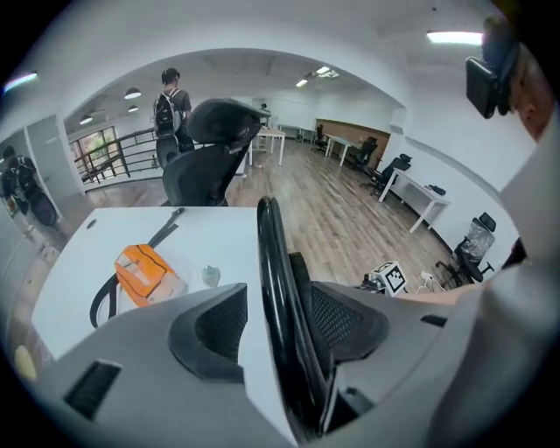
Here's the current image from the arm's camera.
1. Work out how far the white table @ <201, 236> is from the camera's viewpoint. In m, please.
0.351 metres or so.
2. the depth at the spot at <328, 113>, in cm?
Approximately 479.3 centimetres.
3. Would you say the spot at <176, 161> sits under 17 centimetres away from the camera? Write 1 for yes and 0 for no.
0
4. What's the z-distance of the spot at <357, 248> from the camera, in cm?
I'd say 139.9 centimetres.
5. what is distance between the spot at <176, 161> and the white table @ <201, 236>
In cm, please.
The distance is about 22.9 centimetres.
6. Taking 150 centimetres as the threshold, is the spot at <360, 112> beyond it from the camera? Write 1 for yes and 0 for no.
1
